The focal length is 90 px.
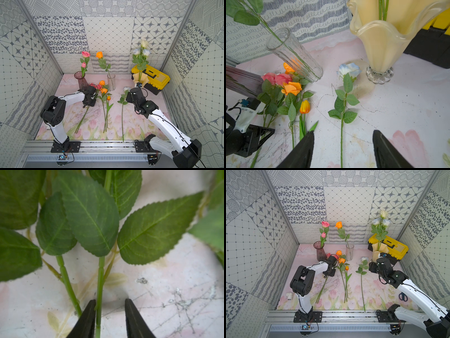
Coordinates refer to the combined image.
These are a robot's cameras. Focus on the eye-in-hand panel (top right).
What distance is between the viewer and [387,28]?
0.121 metres

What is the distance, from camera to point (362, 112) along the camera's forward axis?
309 mm

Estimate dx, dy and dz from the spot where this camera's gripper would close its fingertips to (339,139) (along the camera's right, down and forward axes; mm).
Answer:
(0, 113, 206)

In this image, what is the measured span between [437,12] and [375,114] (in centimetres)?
25.1

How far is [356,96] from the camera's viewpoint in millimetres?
335

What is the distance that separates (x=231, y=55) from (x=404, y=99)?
97.7 centimetres

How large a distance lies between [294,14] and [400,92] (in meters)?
0.534

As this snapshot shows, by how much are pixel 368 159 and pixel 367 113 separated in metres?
0.115

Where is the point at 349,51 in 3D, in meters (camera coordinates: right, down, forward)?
(0.053, -0.139, 0.418)

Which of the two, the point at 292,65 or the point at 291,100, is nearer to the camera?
the point at 292,65

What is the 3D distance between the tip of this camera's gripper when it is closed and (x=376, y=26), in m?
0.137

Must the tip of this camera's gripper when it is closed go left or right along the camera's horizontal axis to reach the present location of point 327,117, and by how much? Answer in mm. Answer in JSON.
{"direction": "left", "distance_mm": 40}

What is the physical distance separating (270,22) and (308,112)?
0.445m

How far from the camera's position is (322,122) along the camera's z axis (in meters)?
0.338

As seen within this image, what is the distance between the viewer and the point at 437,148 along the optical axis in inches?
8.82

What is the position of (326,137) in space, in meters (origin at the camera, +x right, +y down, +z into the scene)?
(-0.037, 0.164, 0.316)

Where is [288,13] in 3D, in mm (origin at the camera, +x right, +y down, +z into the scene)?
(-223, -299, 432)

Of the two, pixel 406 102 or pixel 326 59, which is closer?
pixel 406 102

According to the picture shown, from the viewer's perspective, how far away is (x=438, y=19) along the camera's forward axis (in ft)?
0.608

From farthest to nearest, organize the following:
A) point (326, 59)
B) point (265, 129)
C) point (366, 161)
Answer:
point (326, 59), point (265, 129), point (366, 161)

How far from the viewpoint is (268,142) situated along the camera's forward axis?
374 mm

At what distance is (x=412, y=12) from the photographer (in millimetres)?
165

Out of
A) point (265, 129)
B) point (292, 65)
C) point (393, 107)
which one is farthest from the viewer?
point (265, 129)

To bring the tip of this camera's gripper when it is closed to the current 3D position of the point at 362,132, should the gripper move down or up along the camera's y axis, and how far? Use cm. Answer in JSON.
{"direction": "down", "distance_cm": 8.9}

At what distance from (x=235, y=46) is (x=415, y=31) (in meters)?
0.845

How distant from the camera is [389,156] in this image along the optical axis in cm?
6.3
